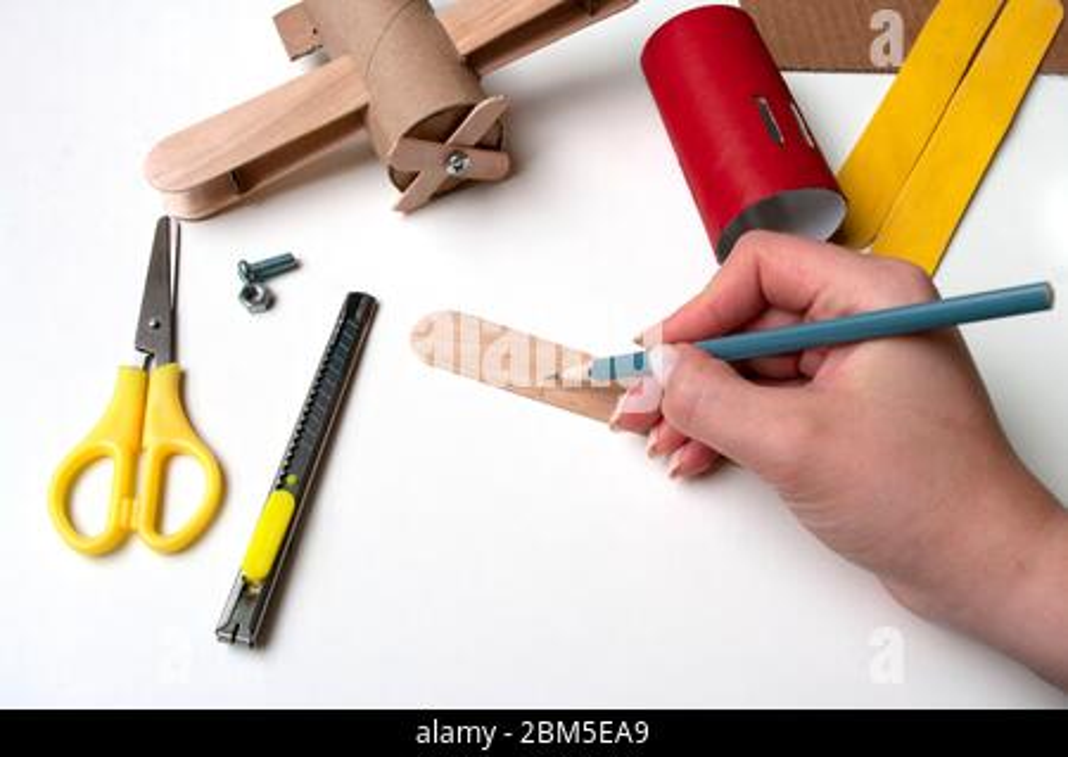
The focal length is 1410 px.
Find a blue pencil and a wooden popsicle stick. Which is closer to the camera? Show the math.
Blue pencil: pixel (843, 331), depth ≈ 46.0 cm
Wooden popsicle stick: pixel (257, 141), depth ≈ 54.9 cm
Comparison: 46.0 < 54.9
Closer to the camera: blue pencil
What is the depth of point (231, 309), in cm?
55.6
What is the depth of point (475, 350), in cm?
54.5
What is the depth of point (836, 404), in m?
0.461
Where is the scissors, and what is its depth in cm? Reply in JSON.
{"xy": [143, 430], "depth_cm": 52.7}
